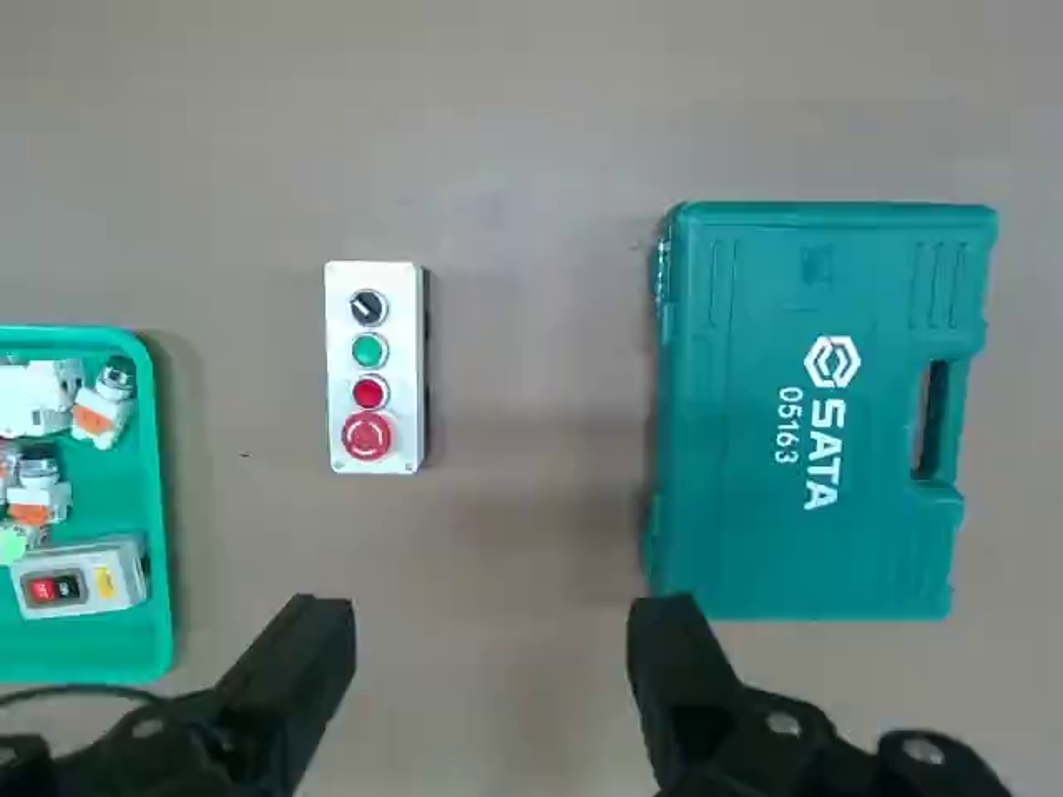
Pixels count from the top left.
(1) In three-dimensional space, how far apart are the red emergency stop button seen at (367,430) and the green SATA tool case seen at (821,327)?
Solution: About 0.361 meters.
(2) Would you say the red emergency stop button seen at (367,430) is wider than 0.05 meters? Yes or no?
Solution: no
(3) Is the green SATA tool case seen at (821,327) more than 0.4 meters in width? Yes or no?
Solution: no
